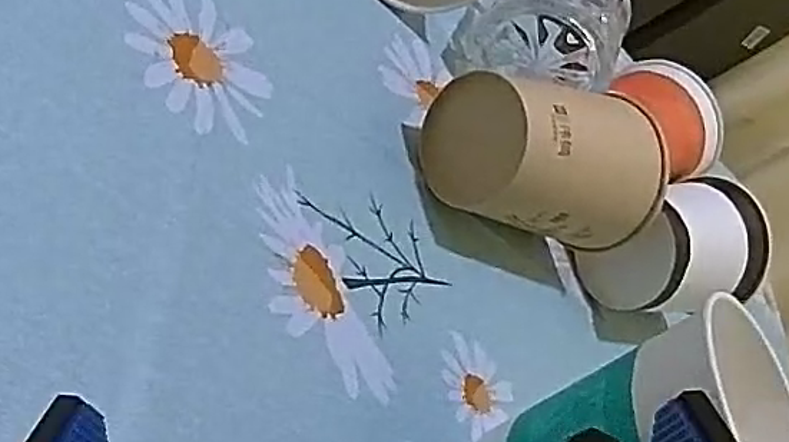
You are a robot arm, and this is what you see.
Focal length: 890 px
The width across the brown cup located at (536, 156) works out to 5.4 cm.
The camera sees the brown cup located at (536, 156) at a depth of 30.3 cm.
